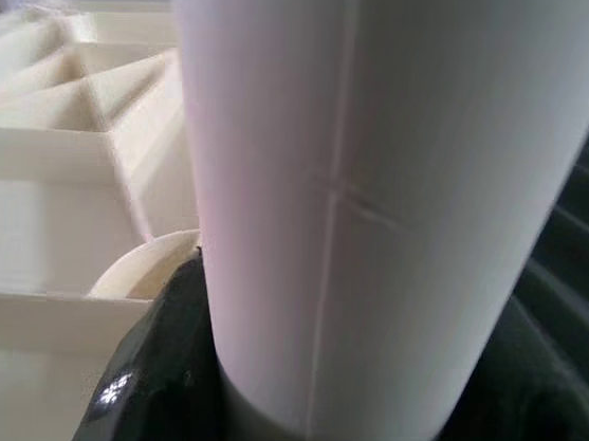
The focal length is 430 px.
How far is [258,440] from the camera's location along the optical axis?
61 millimetres

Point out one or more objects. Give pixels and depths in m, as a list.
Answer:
- leg (368,175): 0.048 m

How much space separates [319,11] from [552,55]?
0.95 inches

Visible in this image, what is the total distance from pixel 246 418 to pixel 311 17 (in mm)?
52

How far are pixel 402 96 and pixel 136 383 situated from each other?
0.047 metres

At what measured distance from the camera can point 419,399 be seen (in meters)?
0.055

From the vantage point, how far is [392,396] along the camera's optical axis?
2.12 inches

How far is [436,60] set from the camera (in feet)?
0.136

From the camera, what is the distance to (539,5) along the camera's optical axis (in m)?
0.040

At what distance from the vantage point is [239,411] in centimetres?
6.1

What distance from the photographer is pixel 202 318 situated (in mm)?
61

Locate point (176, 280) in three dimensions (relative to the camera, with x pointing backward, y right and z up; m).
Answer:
(-0.068, -0.019, -0.010)

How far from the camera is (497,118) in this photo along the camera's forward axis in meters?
0.046

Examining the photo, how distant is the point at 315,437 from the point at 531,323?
34mm

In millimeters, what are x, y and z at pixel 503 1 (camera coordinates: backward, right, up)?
(-39, 19, 20)
